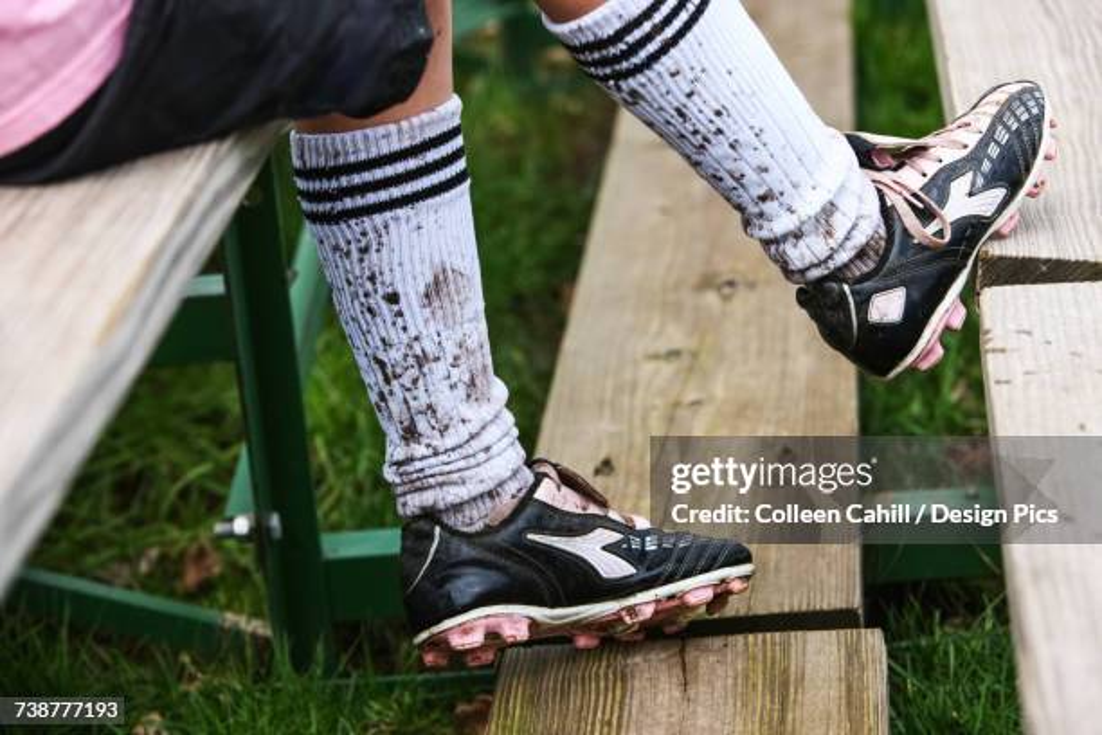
the muddy white sock at (415, 307) width, estimated - 0.10 m
the black soccer cleat at (557, 575) end-to-end length - 0.24 m
camera range to the soccer cleat sole at (580, 633) - 1.98 m
the soccer cleat sole at (580, 633) longest dimension - 0.23 m
